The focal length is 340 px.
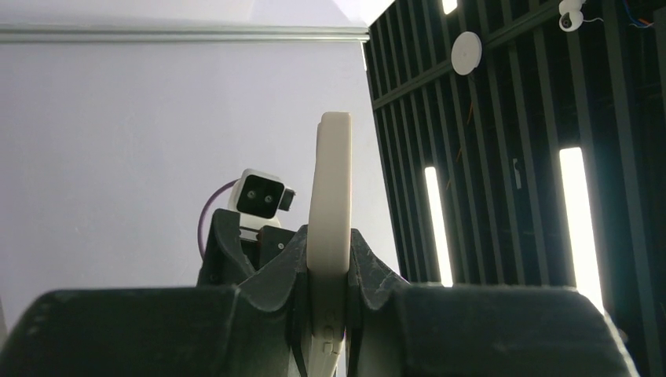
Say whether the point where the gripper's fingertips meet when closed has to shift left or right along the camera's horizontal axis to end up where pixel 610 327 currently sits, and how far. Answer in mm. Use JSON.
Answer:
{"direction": "right", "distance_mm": 30}

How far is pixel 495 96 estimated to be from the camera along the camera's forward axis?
190.8cm

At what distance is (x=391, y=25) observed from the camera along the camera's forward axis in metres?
2.748

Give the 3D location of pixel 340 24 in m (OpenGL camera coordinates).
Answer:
(0.021, 0.464, -0.950)

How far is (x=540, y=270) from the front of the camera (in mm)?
1841

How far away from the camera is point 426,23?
2.363 meters

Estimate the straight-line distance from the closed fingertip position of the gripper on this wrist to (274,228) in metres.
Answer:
0.185

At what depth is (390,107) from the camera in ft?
9.744

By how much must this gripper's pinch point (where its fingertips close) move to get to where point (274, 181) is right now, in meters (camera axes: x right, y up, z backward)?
(-0.056, 0.027, -0.196)

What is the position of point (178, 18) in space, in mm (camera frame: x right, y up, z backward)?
(-356, 395, -776)

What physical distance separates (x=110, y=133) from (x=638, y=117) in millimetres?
1886

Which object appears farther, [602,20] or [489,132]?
[489,132]

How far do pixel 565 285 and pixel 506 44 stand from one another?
133.6cm

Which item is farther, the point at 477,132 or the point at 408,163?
the point at 408,163

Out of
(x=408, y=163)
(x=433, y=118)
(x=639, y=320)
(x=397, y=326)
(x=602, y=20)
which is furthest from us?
(x=408, y=163)

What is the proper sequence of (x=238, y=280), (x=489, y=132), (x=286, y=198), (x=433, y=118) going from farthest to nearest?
1. (x=433, y=118)
2. (x=489, y=132)
3. (x=286, y=198)
4. (x=238, y=280)

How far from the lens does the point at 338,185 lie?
0.110 m

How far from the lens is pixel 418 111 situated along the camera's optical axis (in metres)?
2.605

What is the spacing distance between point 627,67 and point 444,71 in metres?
1.026

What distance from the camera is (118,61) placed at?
780 mm

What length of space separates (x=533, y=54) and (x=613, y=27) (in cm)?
40.3

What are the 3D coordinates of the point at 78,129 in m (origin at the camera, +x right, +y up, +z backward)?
(-0.564, 0.134, -0.744)

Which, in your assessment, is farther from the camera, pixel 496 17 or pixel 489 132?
pixel 489 132

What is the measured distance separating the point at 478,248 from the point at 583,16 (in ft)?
4.662

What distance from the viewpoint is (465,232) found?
241.3 centimetres

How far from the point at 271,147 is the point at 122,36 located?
16.55 inches

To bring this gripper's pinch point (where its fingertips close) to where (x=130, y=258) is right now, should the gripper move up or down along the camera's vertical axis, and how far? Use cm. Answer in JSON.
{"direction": "down", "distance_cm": 13.9}
